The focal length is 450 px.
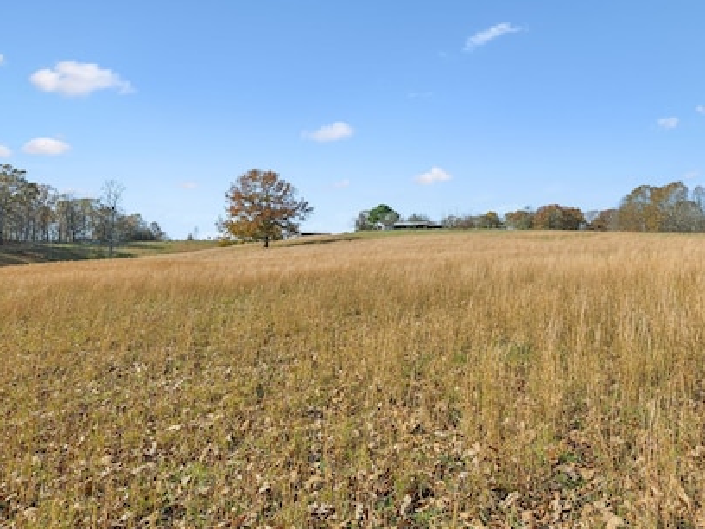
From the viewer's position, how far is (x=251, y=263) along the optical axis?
23696mm

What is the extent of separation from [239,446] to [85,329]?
822 centimetres

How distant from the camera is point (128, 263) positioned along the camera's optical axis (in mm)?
26914

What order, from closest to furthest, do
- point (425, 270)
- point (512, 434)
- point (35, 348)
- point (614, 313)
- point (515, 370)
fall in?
point (512, 434)
point (515, 370)
point (614, 313)
point (35, 348)
point (425, 270)

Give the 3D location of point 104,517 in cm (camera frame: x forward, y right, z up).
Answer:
(485, -239, -249)

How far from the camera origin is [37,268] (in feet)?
93.0

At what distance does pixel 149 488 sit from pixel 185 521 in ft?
2.91

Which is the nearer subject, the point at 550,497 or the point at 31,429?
the point at 550,497

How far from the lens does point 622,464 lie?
4.51m

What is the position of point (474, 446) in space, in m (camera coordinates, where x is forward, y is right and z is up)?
(5.31, 1.48, -2.17)

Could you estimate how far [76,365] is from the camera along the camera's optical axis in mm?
9918

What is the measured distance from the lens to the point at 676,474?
417 cm

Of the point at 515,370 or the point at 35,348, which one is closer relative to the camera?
the point at 515,370

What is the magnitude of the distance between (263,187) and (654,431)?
55864 millimetres

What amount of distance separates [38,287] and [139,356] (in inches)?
376

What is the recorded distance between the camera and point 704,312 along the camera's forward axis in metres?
7.62

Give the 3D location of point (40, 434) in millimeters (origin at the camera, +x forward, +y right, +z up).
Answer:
(7095, -4363, -2419)

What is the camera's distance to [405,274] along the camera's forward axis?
1548cm

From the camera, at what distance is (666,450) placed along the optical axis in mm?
4422

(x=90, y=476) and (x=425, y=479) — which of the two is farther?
(x=90, y=476)

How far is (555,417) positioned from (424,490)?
6.42 feet

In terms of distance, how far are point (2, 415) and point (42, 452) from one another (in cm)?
183

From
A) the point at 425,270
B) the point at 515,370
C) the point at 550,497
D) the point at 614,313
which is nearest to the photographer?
the point at 550,497
